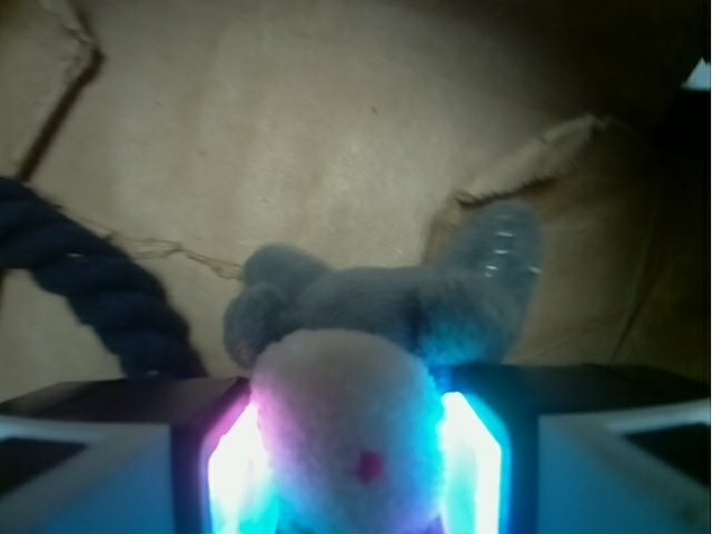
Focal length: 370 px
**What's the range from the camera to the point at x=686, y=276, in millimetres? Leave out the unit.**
80

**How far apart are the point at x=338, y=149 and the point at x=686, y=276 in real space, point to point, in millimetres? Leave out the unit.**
89

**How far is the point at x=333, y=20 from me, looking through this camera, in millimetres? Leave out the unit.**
87

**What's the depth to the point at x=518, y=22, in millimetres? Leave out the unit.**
84

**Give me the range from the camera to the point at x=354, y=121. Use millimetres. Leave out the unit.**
89

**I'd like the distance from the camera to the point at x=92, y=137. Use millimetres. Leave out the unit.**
87

